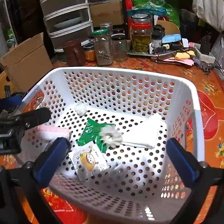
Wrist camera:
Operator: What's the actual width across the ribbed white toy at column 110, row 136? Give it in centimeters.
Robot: Around 3.7 centimeters.
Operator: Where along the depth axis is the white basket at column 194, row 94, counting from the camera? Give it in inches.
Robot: Around 5.9 inches.
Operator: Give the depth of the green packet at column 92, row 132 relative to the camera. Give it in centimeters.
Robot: Around 25.1 centimeters.
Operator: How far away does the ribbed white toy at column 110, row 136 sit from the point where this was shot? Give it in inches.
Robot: Around 9.0 inches.
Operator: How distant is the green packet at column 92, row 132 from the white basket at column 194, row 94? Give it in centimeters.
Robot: Around 20.8 centimeters.
